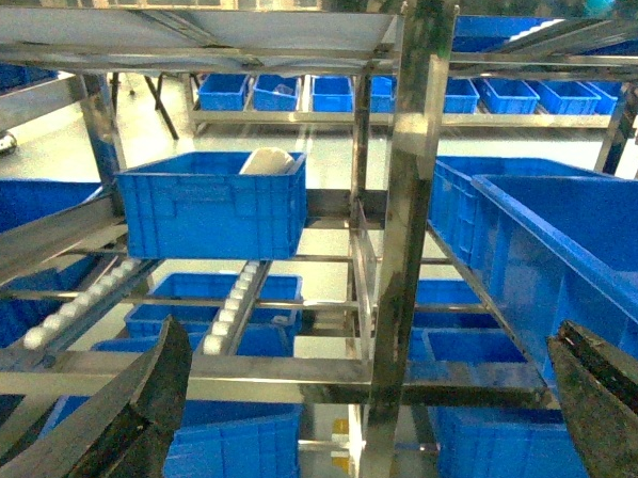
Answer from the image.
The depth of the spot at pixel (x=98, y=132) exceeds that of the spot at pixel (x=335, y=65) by 33.1cm.
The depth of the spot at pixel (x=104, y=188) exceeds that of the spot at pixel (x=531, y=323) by 68.7cm.
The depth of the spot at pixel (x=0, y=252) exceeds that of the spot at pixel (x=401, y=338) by 35.4cm.
